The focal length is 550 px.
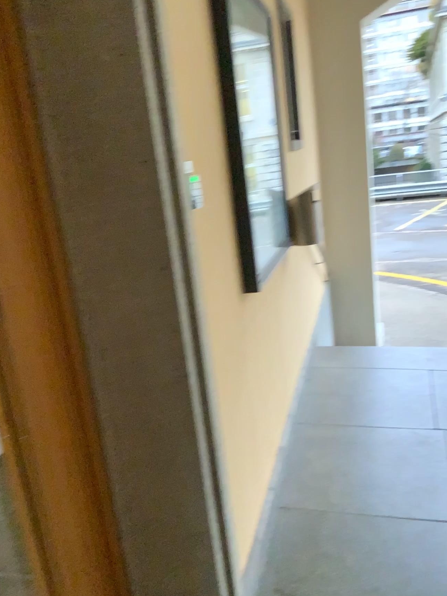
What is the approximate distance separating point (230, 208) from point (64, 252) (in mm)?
721

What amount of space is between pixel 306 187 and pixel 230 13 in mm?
1249

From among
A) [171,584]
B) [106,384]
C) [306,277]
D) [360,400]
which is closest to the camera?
[106,384]

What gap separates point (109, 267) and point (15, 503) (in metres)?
0.58

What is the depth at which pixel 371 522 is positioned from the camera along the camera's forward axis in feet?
6.69

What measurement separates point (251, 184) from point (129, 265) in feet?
2.69

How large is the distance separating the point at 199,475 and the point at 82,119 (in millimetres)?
867

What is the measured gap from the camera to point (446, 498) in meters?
2.12

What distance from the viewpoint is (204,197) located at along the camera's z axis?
157cm

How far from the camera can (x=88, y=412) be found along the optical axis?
132 cm

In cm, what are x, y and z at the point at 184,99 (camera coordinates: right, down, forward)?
(-9, -48, 133)

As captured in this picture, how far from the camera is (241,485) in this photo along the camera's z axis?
1.80 m

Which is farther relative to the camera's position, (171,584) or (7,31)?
(171,584)

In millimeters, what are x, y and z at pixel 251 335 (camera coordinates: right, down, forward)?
(102, 134, 1995)

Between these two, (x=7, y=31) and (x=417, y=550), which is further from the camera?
(x=417, y=550)

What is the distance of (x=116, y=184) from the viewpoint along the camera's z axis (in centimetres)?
119

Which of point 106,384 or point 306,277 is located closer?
point 106,384

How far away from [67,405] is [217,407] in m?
0.37

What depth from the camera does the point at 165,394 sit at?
51.7 inches

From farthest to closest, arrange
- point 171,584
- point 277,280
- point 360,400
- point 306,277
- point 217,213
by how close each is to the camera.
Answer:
point 306,277 → point 360,400 → point 277,280 → point 217,213 → point 171,584

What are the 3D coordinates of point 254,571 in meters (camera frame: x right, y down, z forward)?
(0.10, 0.88, 1.78)

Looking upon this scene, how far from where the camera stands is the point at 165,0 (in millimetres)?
1152

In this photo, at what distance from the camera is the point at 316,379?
3.31 metres
